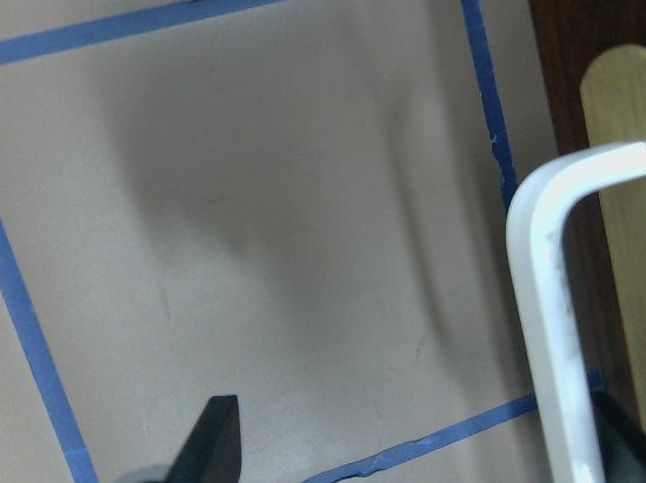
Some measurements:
Operator: Distance between end-effector fingertips and the white bent handle at column 547, row 195, in m? Just the number.
Robot: 0.073
